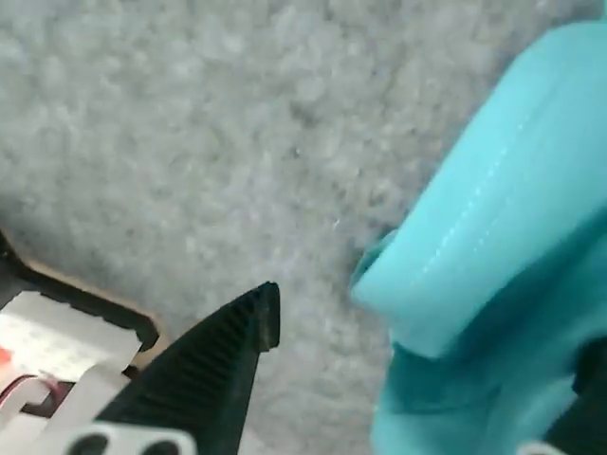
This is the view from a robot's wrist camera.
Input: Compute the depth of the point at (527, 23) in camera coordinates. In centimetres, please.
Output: The range from the camera to the point at (527, 23) is 9.6 centimeters.
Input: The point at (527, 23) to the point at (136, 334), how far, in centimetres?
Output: The distance separating the point at (527, 23) and the point at (136, 334) is roughly 18.8 centimeters.
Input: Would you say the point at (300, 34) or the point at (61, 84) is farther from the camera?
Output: Comparing the point at (61, 84) and the point at (300, 34), the more distant object is the point at (61, 84).
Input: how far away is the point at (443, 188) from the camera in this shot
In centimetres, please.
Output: The camera sees the point at (443, 188) at a depth of 11.9 centimeters.
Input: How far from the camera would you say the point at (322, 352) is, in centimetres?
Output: The camera is separated from the point at (322, 352) by 18.0 centimeters.
